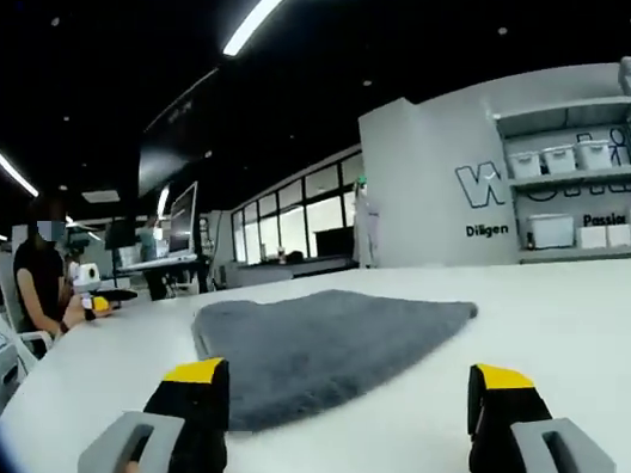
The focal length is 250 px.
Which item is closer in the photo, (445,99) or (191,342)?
(191,342)

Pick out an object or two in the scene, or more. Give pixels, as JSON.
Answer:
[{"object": "table", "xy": [592, 336]}]

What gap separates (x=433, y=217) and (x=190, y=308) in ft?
8.37

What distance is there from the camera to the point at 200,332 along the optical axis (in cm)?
32.8

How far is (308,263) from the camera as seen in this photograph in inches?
104.58

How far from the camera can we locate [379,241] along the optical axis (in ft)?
9.59

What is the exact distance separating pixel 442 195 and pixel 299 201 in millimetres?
3375

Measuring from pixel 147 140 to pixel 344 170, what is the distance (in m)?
3.72

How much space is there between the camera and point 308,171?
16.678 feet

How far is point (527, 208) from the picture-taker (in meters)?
1.75

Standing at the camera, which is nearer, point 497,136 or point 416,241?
point 497,136

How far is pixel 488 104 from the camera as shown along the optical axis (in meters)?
1.50

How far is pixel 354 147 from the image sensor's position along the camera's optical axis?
4.13 m

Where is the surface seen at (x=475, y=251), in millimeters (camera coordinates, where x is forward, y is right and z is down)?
(2217, 1622, 136)

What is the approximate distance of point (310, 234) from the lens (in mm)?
5156

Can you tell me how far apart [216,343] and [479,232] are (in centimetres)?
260.5

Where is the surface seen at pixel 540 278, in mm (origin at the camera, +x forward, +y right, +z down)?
(406, 517, 91)

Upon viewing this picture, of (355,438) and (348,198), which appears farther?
(348,198)
